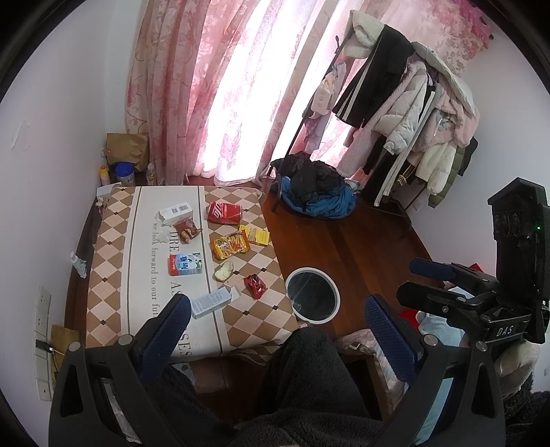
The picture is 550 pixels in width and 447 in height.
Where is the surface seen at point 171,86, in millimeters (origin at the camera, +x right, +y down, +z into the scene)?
(-476, -667, 696)

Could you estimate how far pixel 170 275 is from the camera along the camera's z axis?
0.479 meters

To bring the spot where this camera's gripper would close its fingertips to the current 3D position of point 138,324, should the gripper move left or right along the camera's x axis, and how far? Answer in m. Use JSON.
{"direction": "left", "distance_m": 0.315}

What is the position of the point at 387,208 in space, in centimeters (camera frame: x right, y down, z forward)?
(113.3, -25.3, 193.7)

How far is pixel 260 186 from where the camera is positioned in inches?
60.16

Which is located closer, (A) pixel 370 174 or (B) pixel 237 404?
(B) pixel 237 404

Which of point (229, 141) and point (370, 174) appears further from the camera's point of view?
point (370, 174)

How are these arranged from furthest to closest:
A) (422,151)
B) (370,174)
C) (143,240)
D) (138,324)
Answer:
(370,174) → (422,151) → (143,240) → (138,324)

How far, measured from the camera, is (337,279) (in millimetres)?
1220

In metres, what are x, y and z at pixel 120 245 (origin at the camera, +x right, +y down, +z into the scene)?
(-0.434, 0.035, 0.470)

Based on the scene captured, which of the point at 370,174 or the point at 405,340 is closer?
the point at 405,340

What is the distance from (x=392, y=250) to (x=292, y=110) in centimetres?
133.5

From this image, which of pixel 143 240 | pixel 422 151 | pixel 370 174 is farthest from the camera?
pixel 370 174

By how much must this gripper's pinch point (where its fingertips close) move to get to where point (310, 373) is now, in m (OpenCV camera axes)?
(0.078, 0.280, 0.263)

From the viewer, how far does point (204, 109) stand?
0.931 metres

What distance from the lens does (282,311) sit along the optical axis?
0.524 meters

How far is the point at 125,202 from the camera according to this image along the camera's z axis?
0.556 metres

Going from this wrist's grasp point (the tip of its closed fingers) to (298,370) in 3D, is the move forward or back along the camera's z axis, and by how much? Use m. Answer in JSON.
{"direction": "forward", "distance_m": 0.283}

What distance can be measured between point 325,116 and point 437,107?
798mm

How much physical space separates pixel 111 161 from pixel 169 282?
1040mm

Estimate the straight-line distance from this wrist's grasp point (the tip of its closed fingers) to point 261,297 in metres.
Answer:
0.424

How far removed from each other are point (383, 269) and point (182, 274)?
4.558 feet

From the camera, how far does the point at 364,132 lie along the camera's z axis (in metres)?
1.073

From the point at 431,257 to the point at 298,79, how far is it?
190.9 centimetres

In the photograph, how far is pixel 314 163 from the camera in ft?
4.595

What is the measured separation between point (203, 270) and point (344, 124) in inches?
55.86

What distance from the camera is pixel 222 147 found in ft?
3.811
